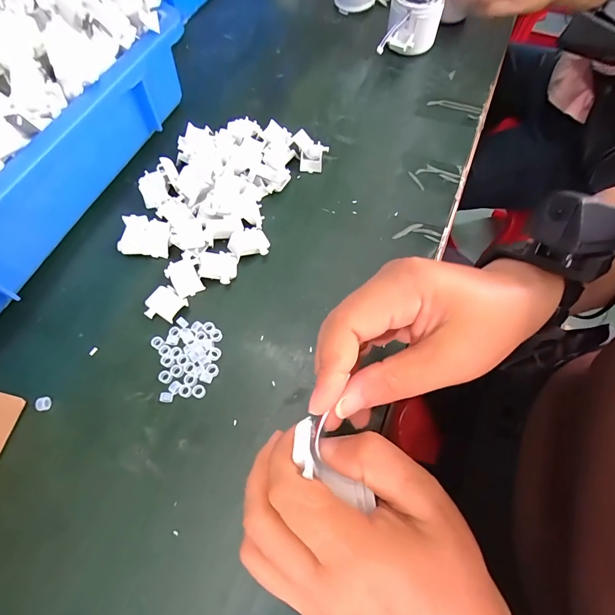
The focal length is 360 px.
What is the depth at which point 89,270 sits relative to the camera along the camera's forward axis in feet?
1.007

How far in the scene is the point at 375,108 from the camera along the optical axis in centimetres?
39.1

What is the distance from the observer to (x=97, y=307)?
0.957 feet

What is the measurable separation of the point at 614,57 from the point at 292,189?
0.389 meters

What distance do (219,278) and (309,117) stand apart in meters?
0.213

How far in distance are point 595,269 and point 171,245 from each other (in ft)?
0.984

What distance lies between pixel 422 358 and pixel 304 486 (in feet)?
0.265

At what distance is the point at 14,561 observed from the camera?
220 millimetres

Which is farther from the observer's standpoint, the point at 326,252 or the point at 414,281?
the point at 326,252

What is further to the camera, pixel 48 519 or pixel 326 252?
pixel 326 252

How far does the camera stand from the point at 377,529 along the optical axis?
0.504 ft

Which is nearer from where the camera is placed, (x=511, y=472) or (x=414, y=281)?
(x=414, y=281)

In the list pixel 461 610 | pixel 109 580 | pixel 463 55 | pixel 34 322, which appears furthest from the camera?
pixel 463 55

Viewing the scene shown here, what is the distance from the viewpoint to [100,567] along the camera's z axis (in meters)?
0.217

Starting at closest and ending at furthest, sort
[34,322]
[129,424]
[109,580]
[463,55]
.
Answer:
[109,580] < [129,424] < [34,322] < [463,55]

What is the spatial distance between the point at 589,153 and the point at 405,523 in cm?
72.0

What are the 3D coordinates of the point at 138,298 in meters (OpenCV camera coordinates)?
(-0.137, -0.007, 0.289)

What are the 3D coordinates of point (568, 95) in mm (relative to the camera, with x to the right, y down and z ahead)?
(441, -358, 603)

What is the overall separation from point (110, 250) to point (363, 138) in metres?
0.270

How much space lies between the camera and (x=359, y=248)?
0.313 m

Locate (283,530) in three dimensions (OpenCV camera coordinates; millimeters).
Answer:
(-11, 99, 159)

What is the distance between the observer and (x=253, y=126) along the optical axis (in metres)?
0.369

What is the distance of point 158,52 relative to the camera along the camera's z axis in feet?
1.052
